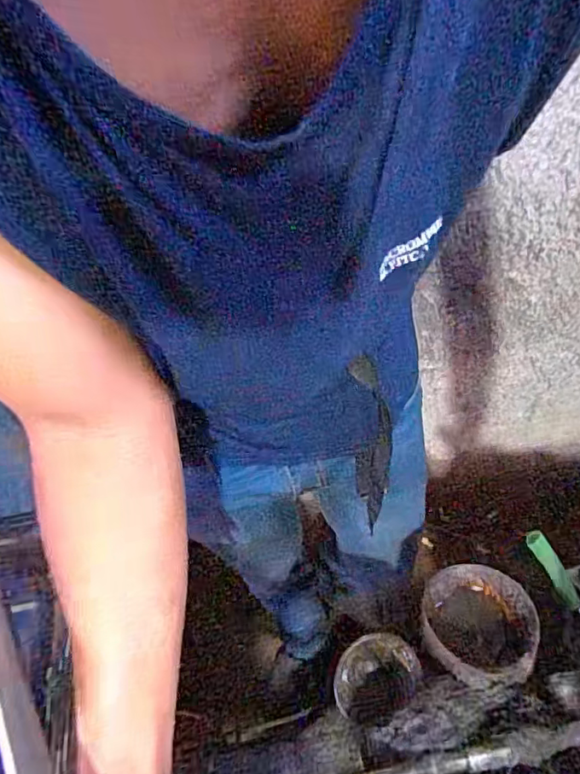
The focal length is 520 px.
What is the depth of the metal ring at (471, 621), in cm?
54.8
